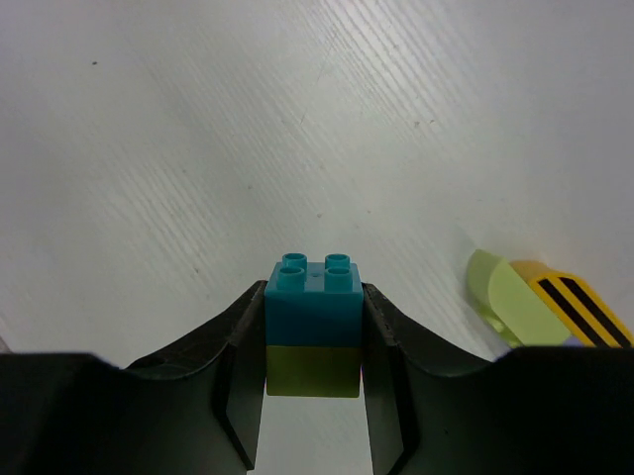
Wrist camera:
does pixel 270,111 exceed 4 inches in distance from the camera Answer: Yep.
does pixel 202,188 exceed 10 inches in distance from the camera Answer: Nope.
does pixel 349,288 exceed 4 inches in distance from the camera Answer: Yep.
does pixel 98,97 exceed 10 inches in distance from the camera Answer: Nope.
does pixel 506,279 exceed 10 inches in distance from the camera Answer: Nope.
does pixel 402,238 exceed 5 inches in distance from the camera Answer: Yep.
